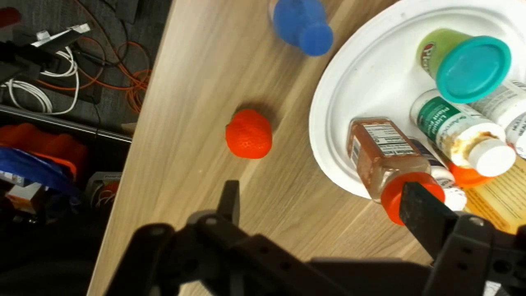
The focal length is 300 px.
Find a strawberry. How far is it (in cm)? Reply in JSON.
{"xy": [248, 133], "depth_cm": 26.1}
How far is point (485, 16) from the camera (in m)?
0.243
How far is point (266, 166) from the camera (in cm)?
33.3
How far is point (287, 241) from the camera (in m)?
0.407
